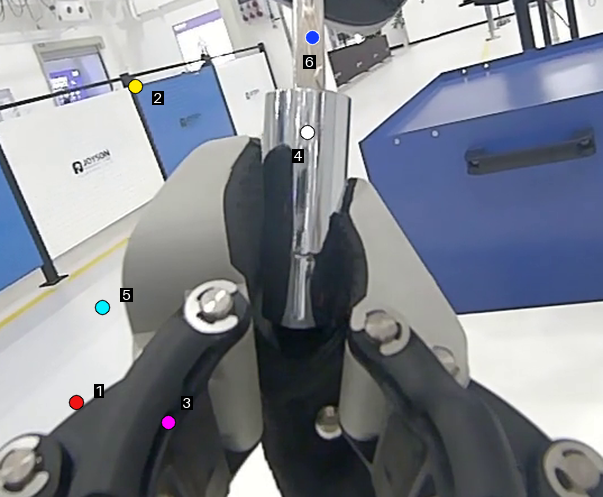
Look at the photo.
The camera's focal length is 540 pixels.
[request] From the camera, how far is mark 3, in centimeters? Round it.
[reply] Looking through the camera, mark 3 is about 8cm away.
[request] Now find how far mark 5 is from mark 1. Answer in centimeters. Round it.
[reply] Measured in 3D, the distance from mark 1 to mark 5 is 90cm.
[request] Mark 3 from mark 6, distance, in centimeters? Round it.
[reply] The estimated distance from mark 6 to mark 3 is 9cm.
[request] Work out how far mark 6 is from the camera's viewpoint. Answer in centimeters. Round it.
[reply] Mark 6 sits 12cm from the camera.
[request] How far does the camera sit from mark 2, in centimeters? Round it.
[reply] Seen from the camera, mark 2 lies at a depth of 440cm.
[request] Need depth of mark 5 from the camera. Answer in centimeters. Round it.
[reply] In this image, the depth of mark 5 is roughly 283cm.
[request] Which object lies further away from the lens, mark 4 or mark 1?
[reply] Between mark 4 and mark 1, the greater distance from the camera belongs to mark 1.
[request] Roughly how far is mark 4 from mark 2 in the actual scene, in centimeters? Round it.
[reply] From mark 4 to mark 2 it is 470cm.
